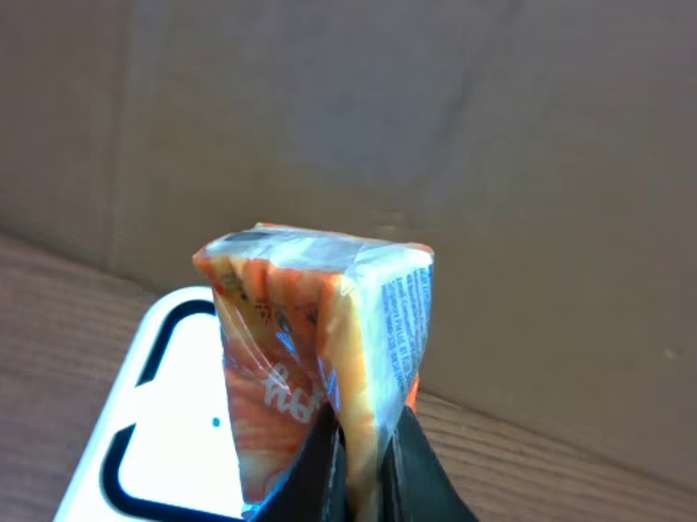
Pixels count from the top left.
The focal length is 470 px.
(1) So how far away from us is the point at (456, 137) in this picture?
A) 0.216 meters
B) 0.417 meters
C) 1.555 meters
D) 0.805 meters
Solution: A
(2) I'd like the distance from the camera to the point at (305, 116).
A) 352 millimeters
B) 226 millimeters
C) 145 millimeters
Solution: B
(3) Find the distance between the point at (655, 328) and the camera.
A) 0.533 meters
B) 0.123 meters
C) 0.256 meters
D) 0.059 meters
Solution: C
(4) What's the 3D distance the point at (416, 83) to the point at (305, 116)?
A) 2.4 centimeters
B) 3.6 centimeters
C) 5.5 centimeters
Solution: C
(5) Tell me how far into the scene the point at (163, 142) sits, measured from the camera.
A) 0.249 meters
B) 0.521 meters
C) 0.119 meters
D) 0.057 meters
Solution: A
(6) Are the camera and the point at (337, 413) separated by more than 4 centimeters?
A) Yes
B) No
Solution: A
